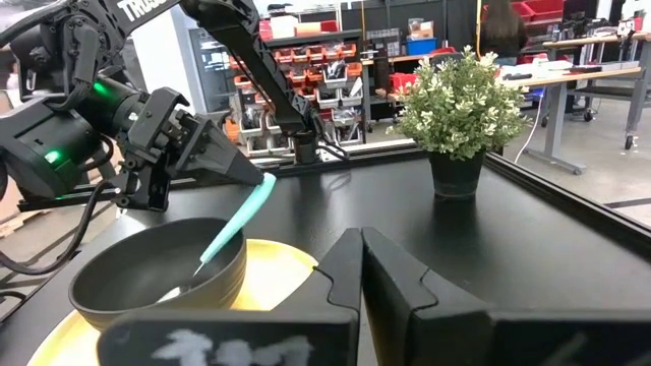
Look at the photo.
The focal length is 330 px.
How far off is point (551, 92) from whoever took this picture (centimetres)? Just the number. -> 265.6
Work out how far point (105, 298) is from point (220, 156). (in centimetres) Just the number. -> 16.3
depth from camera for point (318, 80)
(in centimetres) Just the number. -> 220.9
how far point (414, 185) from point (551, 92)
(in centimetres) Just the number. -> 276.9
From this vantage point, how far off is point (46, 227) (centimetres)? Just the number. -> 275.7
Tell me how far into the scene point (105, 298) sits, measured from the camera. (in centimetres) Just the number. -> 29.2
